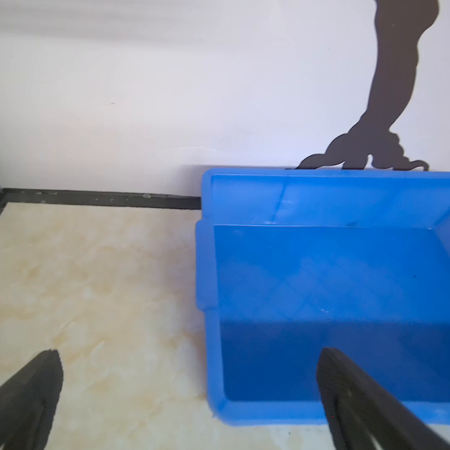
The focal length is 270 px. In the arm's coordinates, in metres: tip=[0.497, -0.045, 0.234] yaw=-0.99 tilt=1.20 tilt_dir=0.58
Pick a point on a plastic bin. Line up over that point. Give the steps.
Plastic bin: at (401, 268)
Where the gripper would land: (181, 439)
Offset right in the picture ≈ 0.300 m
Offset up in the picture ≈ 0.171 m
Picture right, in the arm's axes = (cos(yaw), sin(yaw)) = (cos(-0.99), sin(-0.99)) = (0.549, -0.836)
Picture up, in the arm's axes = (-sin(yaw), cos(yaw)) = (0.836, 0.549)
Move = offset right × picture right + offset up × picture up = 0.300 × (0.549, -0.836) + 0.171 × (0.836, 0.549) = (0.308, -0.157) m
Goal = tip + move = (0.497, -0.045) + (0.308, -0.157) = (0.805, -0.202) m
Distance to move = √(0.308² + (-0.157)²) = 0.346 m
Lined up to begin with (within 0.02 m)? 0.346 ≥ 0.02, so no
